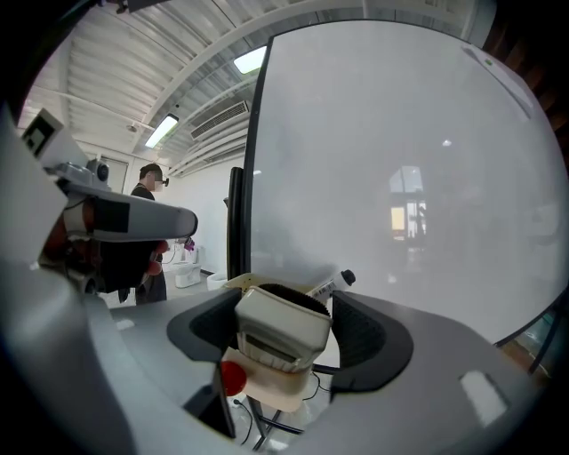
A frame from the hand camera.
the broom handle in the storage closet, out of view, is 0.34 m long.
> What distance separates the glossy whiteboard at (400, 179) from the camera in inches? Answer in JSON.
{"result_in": 5.0}
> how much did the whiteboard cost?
i can't tell what the whiteboard cost from a photo.
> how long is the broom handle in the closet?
the broom handle is 0.34 m long, going by the note.
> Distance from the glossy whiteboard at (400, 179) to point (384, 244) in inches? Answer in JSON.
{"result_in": 3.2}
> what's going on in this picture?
a gripper is holding a whitish object in front of a big glossy whiteboard, with a person in dark clothes and a cap standing off to the left in a white room.
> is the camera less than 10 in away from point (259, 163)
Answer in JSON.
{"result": true}
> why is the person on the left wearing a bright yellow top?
the person's top is actually dark, not bright yellow.
